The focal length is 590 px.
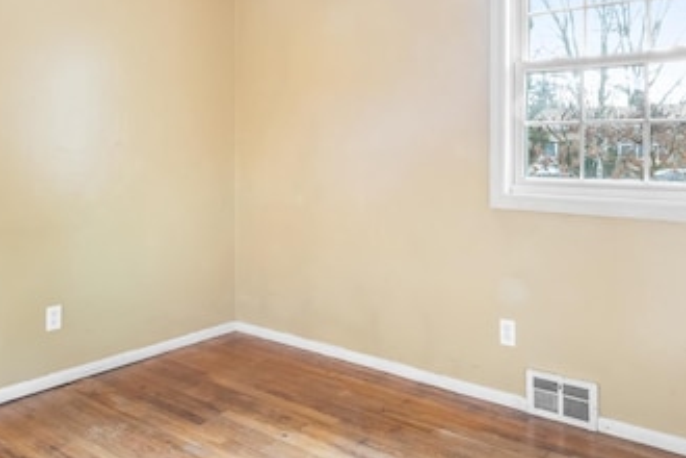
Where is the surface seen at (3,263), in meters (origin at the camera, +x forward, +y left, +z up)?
(2.93, 1.69, -0.16)

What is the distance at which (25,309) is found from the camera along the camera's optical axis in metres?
3.05

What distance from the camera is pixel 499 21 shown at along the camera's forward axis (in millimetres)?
2769

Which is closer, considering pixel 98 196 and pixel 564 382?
pixel 564 382

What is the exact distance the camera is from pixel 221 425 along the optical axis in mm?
2792

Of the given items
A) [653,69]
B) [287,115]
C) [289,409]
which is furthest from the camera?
[287,115]

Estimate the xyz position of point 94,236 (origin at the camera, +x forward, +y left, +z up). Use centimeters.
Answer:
(329, 139, -3)

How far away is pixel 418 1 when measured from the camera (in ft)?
9.93

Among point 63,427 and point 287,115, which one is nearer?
point 63,427

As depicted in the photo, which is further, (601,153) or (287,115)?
(287,115)

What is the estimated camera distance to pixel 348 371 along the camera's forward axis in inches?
136

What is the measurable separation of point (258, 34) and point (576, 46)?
2060 mm

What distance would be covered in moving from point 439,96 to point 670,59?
3.46 feet

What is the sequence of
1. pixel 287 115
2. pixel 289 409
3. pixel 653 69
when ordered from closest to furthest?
1. pixel 653 69
2. pixel 289 409
3. pixel 287 115

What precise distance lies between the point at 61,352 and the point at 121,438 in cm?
81

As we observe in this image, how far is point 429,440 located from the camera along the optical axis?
267cm

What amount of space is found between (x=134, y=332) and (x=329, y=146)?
159 cm

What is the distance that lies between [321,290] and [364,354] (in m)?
0.47

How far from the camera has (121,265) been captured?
3.44 metres

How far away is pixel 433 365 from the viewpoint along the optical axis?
3228mm

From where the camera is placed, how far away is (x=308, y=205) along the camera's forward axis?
12.1ft

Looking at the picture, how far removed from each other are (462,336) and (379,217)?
0.78 m

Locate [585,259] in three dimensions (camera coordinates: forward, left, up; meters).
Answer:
(2.68, -1.08, -0.12)
